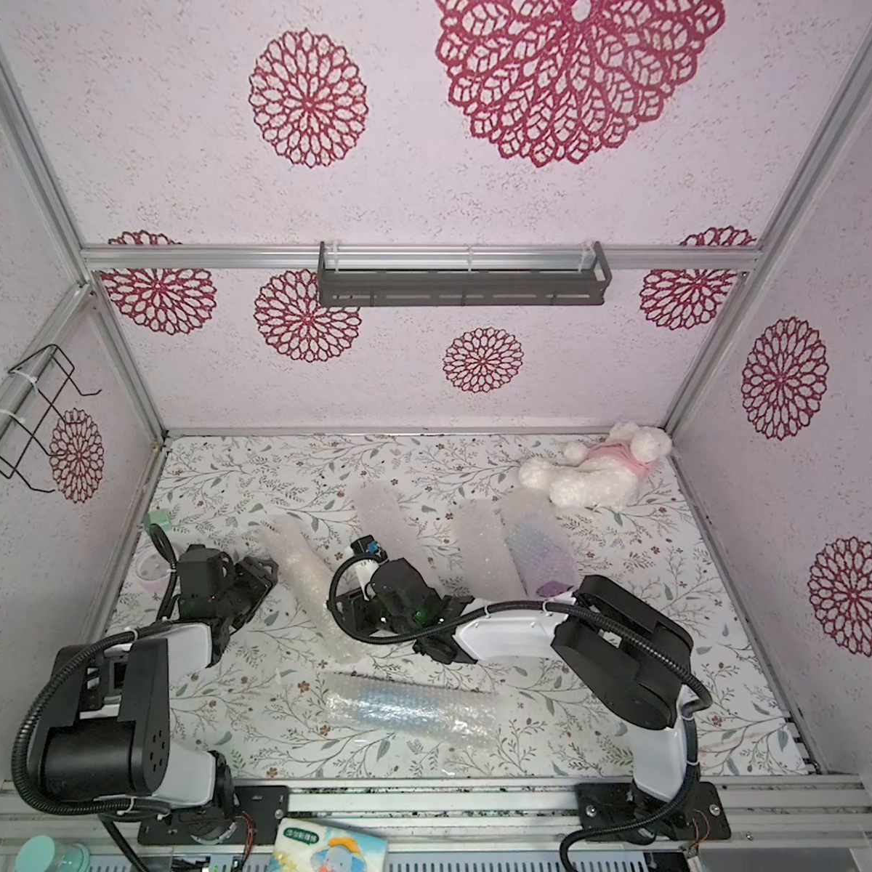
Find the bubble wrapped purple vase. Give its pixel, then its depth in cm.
(542, 551), 93.0 cm
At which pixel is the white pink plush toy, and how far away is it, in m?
(596, 477), 1.010 m
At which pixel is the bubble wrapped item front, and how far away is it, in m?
(471, 715), 0.803 m
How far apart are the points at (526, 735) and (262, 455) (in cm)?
76.1
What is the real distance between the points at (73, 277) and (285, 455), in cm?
50.7
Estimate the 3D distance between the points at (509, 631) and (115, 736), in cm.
39.5
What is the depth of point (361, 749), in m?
0.817
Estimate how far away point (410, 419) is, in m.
1.265
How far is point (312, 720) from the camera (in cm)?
84.1
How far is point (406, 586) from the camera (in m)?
0.700
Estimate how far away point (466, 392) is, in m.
1.214
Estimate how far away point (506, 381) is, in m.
1.195
